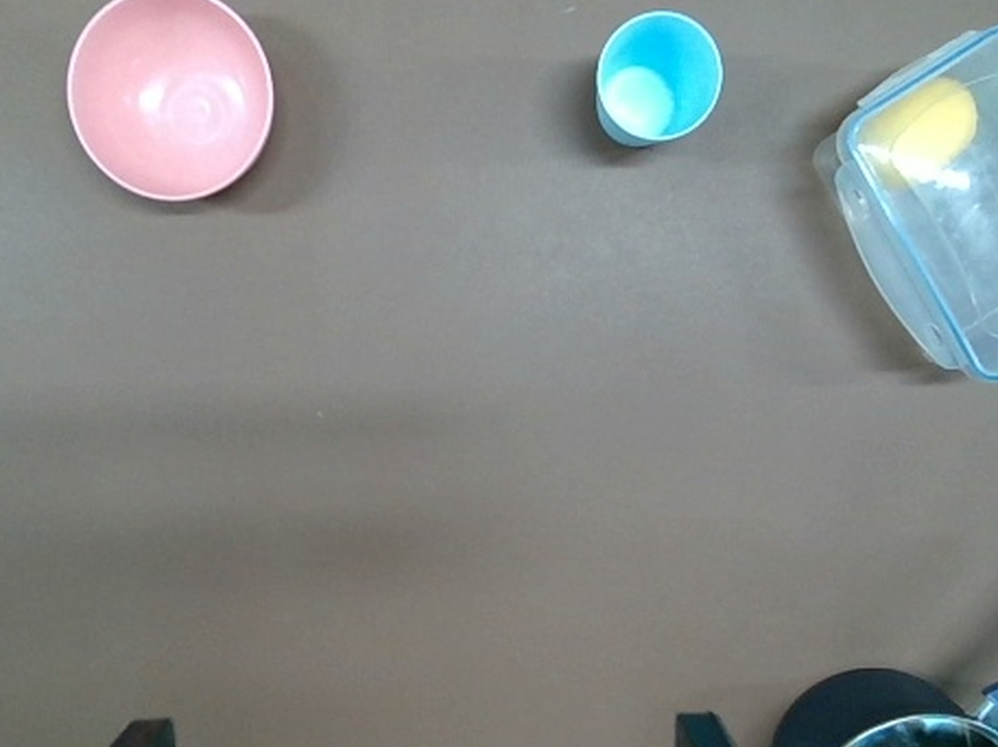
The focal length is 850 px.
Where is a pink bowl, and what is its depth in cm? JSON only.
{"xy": [167, 70], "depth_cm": 57.4}
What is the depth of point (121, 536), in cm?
63.8
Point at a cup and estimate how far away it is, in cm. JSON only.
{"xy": [662, 64], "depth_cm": 56.9}
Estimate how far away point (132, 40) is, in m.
0.556
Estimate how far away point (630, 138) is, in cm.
56.1
